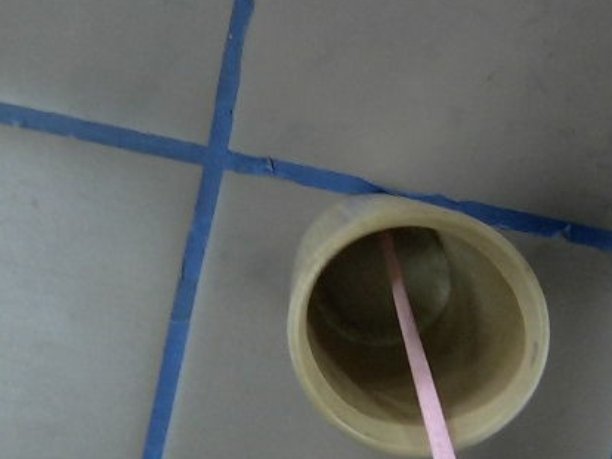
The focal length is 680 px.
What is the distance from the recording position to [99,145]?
318 millimetres

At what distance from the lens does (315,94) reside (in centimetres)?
31.6

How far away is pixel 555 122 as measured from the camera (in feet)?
1.04

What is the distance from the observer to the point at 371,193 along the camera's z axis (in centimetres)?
31.9

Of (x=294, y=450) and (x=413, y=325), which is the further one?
(x=294, y=450)

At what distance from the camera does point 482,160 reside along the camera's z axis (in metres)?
0.32

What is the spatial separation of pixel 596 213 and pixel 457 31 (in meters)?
0.11

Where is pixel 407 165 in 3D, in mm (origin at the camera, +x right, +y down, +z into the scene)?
(47, -30, 319)

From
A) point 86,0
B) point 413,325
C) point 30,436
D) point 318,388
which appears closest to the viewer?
point 318,388

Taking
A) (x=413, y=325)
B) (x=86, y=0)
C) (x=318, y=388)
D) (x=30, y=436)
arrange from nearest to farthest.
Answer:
(x=318, y=388) < (x=413, y=325) < (x=86, y=0) < (x=30, y=436)

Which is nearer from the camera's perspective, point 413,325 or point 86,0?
point 413,325

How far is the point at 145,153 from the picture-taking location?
31.9cm

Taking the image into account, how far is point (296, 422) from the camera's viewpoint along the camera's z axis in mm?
333

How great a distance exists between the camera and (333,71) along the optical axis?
31.5 cm

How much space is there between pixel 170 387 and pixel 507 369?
171 millimetres

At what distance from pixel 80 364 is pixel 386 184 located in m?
0.17

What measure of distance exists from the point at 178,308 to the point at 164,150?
0.07 m

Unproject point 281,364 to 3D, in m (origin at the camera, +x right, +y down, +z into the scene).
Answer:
(-0.012, 0.065, 0.329)

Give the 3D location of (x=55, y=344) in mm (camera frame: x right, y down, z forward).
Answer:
(-119, 55, 328)

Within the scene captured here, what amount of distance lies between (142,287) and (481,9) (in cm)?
20.4

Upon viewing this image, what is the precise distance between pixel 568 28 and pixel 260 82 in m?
0.14

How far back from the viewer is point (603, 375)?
1.084ft

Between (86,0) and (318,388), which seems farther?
(86,0)
